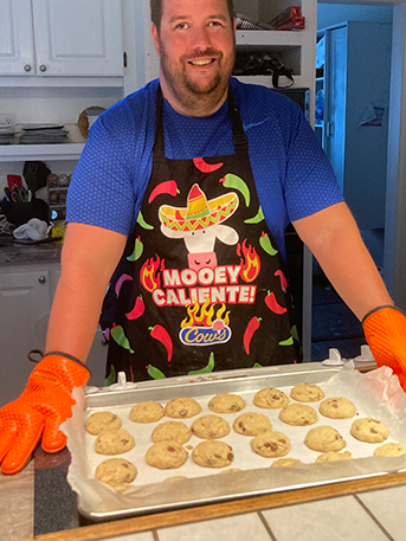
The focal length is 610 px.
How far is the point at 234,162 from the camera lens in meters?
1.54

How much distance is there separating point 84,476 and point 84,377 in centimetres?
32

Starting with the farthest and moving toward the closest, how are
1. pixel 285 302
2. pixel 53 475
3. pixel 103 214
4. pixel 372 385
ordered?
pixel 285 302, pixel 103 214, pixel 372 385, pixel 53 475

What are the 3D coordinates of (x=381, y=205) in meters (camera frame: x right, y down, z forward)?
(1.57, -0.57, 5.32)

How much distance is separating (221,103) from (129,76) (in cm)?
148

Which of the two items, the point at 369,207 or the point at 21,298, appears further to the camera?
the point at 369,207

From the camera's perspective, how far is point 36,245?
286cm

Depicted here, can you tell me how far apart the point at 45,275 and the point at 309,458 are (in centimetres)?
194

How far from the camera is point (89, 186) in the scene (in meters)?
1.40

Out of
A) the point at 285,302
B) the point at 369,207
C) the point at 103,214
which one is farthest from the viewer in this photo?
the point at 369,207

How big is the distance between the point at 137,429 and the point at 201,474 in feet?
0.56

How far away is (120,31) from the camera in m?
2.84

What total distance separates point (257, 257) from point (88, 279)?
0.46 metres

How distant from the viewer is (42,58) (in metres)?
2.80

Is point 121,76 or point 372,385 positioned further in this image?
point 121,76

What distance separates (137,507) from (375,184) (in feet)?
16.1

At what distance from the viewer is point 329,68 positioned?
5334 millimetres

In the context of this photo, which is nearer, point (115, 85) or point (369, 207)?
point (115, 85)

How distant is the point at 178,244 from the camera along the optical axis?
153 centimetres

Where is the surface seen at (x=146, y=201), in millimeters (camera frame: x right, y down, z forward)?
(-142, -172, 1518)

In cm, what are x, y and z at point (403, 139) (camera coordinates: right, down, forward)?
(121, -79, 364)

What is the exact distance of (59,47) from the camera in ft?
9.21

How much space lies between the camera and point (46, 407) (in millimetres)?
1023
